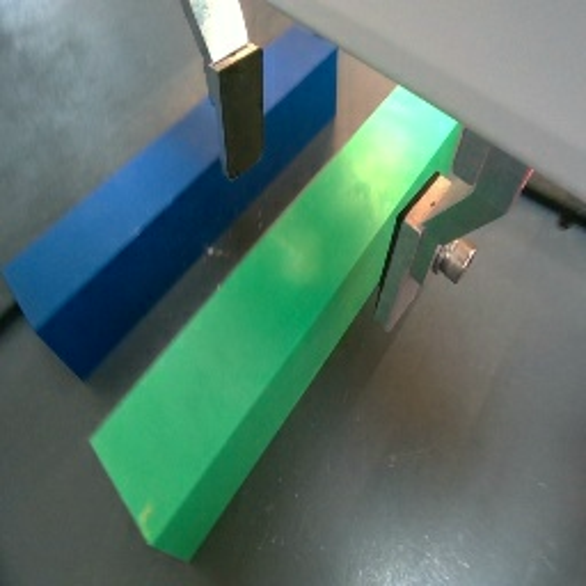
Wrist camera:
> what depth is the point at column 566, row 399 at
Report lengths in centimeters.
15.2 cm.
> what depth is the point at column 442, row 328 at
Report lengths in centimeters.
17.1 cm.
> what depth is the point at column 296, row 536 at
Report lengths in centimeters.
13.8 cm.
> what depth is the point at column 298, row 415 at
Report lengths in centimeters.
15.9 cm.
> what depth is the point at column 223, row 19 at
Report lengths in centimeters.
11.8 cm.
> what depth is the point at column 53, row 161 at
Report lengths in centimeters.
19.8 cm.
